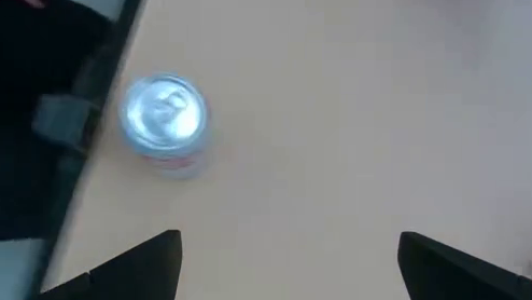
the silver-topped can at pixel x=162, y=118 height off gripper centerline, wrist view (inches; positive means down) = -0.6
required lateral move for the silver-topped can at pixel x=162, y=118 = left
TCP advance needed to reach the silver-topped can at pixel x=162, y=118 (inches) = 5.4
